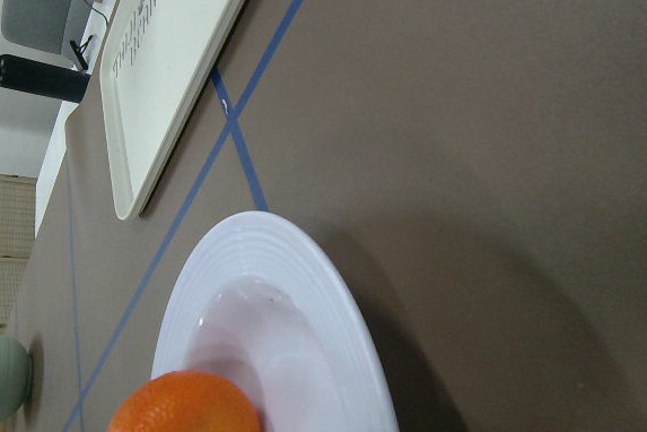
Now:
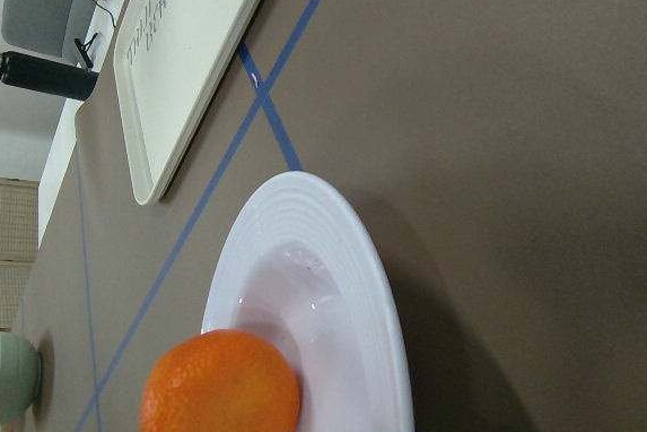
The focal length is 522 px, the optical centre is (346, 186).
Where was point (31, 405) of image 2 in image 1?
[22, 405]
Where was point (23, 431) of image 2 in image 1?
[14, 430]
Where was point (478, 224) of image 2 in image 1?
[410, 268]
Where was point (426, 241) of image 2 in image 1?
[367, 280]
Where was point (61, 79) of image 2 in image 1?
[56, 81]
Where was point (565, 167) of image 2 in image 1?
[483, 222]
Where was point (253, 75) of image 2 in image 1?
[224, 101]
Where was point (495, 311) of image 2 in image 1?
[422, 353]
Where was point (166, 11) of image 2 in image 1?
[148, 28]
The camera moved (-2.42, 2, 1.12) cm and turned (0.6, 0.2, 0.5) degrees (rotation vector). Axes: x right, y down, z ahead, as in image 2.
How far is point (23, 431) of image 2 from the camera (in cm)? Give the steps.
In image 1: (14, 430)
Lens distortion: small
Without the rotation = (14, 430) rotated by (-0.6, -0.2, -0.5) degrees = (12, 440)
Parallax in x = 12 - 23 = -11 px
Pixels from centre = 12 - 346 = -334 px
Depth = (focal length * move right - pixels from centre * move ahead) / parallax = (522 * (-2.42) - (-334) * 1.12) / (-11) = (-1263.24 - (-374.08)) / (-11) = -889.16 / (-11) = 80.8 cm
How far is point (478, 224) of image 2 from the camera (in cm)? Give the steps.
In image 1: (410, 268)
Lens distortion: small
Without the rotation = (410, 268) rotated by (-0.6, -0.2, -0.5) degrees = (409, 273)
Parallax in x = 409 - 478 = -69 px
Pixels from centre = 409 - 346 = 63 px
Depth = (focal length * move right - pixels from centre * move ahead) / parallax = (522 * (-2.42) - 63 * 1.12) / (-69) = (-1263.24 - 70.56) / (-69) = -1333.8 / (-69) = 19.3 cm
